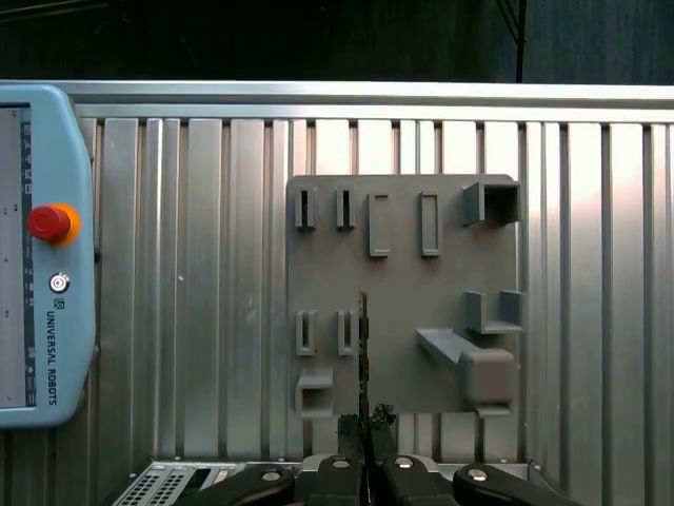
[INFO] distance from camera to the grey plate near (407, 286): 0.379 m
[INFO] measured depth of the surface at (461, 299): 0.379 m
[INFO] the red button z-depth: 0.332 m
